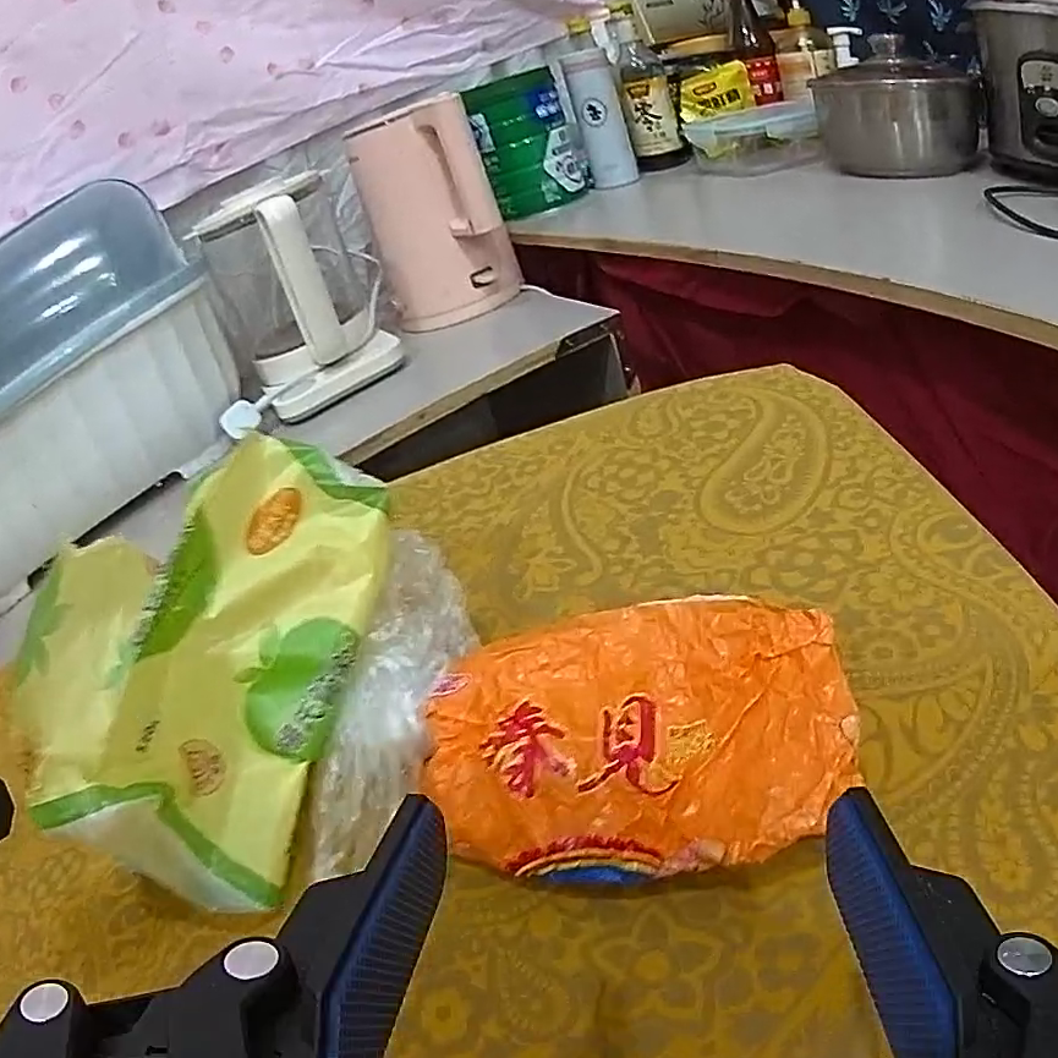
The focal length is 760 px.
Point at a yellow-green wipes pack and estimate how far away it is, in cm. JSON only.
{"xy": [179, 695], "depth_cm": 21.5}
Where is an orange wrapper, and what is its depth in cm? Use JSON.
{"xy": [681, 734], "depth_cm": 22.2}
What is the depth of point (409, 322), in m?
0.74
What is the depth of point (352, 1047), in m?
0.07
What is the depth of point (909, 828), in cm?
20.4
